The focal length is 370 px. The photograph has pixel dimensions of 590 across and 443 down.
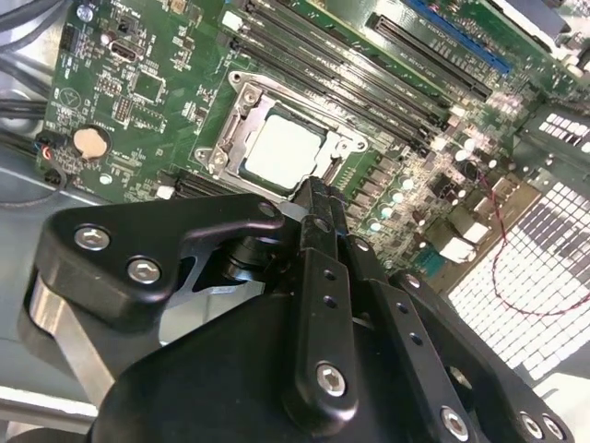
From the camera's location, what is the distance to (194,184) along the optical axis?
0.256 m

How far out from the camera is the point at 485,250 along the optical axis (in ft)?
0.881

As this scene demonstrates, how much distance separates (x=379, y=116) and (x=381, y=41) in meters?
0.046

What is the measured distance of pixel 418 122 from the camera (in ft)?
0.806

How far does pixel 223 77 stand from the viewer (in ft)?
0.734

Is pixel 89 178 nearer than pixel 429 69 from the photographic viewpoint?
No

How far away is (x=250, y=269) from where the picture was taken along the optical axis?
0.108 metres

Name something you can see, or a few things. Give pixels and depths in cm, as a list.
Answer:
- cover (251, 101): 22.6 cm
- cpu (284, 149): 24.3 cm

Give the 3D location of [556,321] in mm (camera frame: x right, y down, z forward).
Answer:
(151, 58, 207)

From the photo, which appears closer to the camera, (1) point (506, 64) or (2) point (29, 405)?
(2) point (29, 405)

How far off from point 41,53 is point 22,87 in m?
0.028

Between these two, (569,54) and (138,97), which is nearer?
(569,54)

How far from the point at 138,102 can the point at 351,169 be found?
148 mm

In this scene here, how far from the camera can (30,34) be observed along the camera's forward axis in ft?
0.528

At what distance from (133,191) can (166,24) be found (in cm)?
11.3

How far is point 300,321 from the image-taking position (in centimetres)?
7.4

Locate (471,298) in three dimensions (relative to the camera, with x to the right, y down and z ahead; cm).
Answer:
(13.0, 5.8, 26.6)

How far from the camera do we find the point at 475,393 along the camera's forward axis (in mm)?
89
